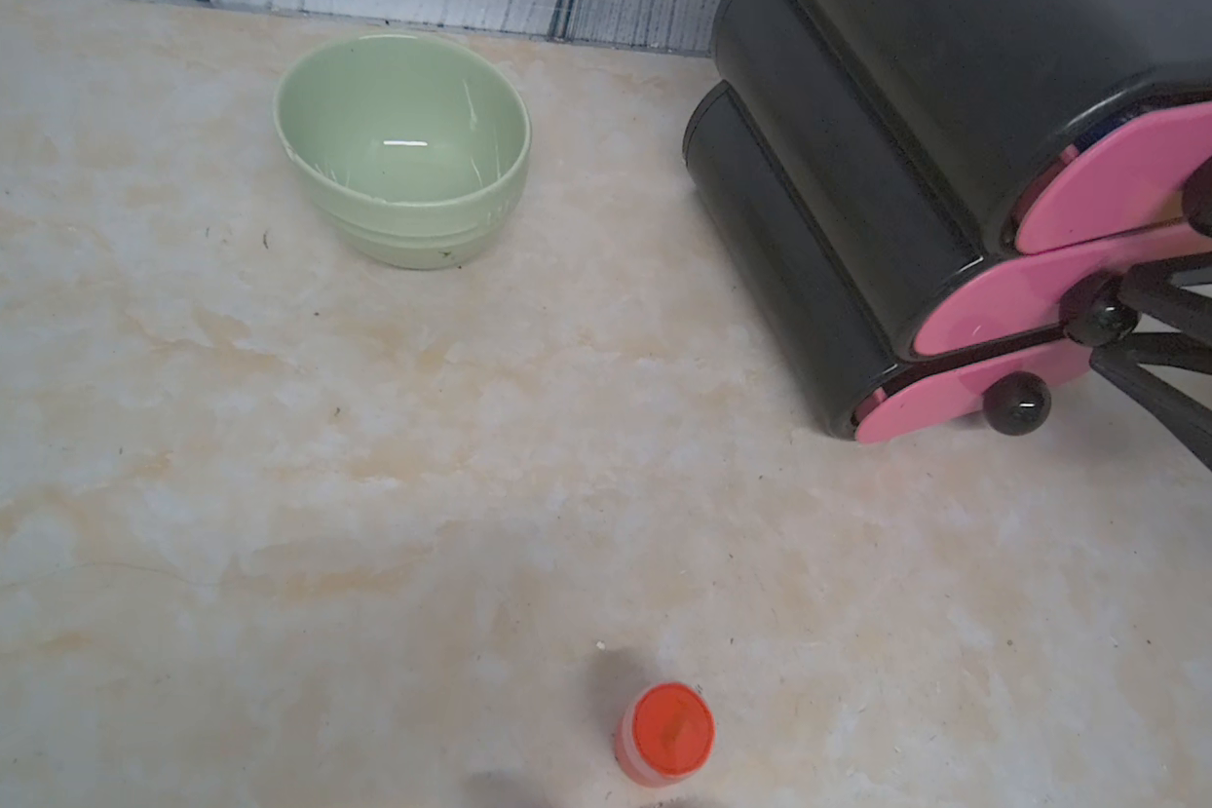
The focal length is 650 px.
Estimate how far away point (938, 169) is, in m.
0.241
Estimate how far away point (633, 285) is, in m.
0.356
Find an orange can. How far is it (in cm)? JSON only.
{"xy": [662, 739], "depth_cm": 23.2}
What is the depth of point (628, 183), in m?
0.388
